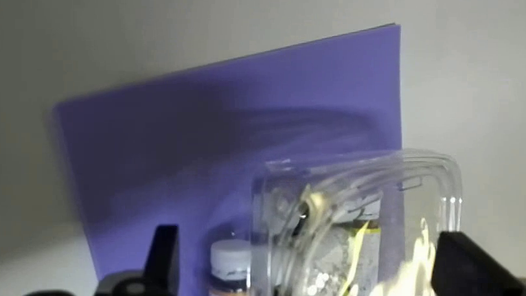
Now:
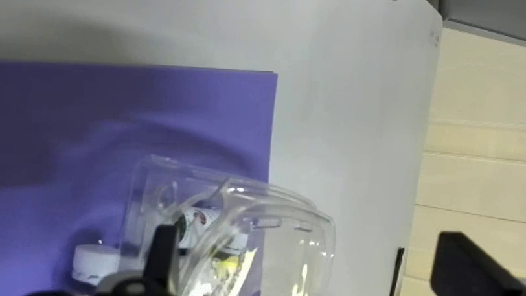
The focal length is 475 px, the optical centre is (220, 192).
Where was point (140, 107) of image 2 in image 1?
[262, 95]
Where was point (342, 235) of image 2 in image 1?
[492, 179]
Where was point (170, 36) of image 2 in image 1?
[282, 17]
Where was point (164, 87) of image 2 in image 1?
[282, 69]
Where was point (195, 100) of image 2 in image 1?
[314, 74]
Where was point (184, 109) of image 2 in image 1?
[304, 85]
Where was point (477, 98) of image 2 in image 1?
out of view
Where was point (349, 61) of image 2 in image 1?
out of view
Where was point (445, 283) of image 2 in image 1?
on the gripper
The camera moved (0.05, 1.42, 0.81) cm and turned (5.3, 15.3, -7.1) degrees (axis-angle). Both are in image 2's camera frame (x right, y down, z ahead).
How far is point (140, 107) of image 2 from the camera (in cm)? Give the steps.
Same point in image 1: (262, 95)
Lens distortion: small
Without the rotation = (262, 95) rotated by (-5.3, -15.3, 7.1) degrees = (144, 138)
Parallax in y = 138 - 107 = 31 px
Pixels from centre = 138 - 192 = -54 px
Depth = (focal length × move down - pixels from centre × move ahead) / parallax = (475 × 1.42 - (-54) × 0.81) / 31 = (674.5 - (-43.74)) / 31 = 718.24 / 31 = 23.2 cm
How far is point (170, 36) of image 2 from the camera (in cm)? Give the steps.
Same point in image 1: (282, 17)
Lens distortion: small
Without the rotation = (282, 17) rotated by (-5.3, -15.3, 7.1) degrees = (173, 67)
Parallax in y = 67 - 36 = 31 px
Pixels from centre = 67 - 192 = -125 px
Depth = (focal length × move down - pixels from centre × move ahead) / parallax = (475 × 1.42 - (-125) × 0.81) / 31 = (674.5 - (-101.25)) / 31 = 775.75 / 31 = 25.0 cm
